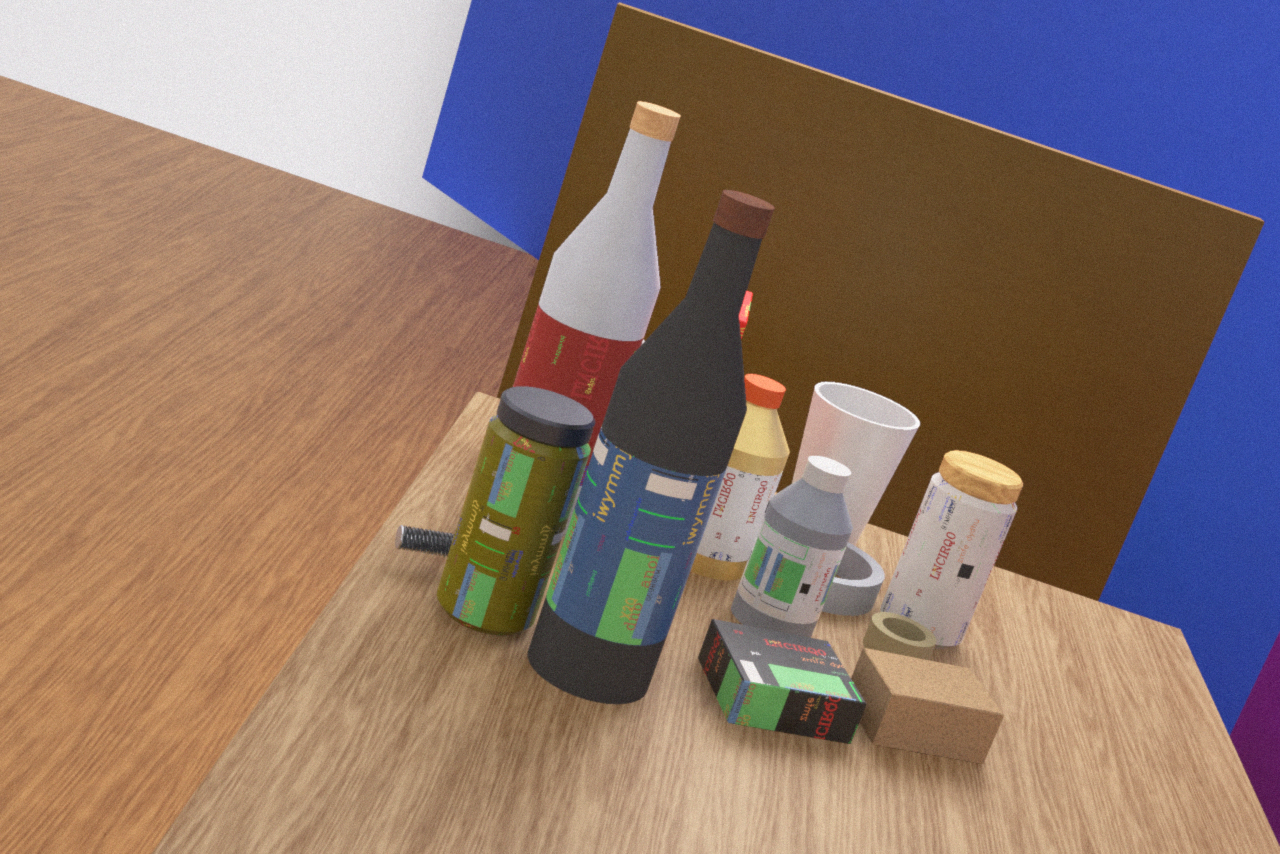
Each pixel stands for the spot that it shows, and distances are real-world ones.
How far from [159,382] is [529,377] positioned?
278.4 cm

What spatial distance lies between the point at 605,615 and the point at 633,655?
1.26 inches

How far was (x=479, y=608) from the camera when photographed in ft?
3.489

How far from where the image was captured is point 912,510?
1784mm

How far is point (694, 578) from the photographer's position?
1.255 meters

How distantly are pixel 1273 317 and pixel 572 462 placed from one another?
3047mm

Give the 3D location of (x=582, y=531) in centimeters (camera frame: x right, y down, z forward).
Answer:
(-3.3, 6.0, 102.0)

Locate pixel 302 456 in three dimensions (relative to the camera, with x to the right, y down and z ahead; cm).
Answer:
(-70.1, 6.1, 370.0)

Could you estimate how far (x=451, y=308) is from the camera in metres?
5.008

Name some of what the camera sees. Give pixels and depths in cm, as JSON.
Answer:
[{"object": "bottle", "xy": [653, 479], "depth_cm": 99.3}, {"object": "box", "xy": [780, 682], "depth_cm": 106.9}]

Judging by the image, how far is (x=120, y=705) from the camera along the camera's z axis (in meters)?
2.626

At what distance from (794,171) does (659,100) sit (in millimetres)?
145

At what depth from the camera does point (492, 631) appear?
107.1cm

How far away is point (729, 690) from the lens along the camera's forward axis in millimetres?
1073

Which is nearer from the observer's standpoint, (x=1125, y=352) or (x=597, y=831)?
(x=597, y=831)

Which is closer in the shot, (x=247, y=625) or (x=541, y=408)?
(x=541, y=408)

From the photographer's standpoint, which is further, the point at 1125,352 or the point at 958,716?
the point at 1125,352

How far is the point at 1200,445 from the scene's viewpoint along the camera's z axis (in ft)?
12.709
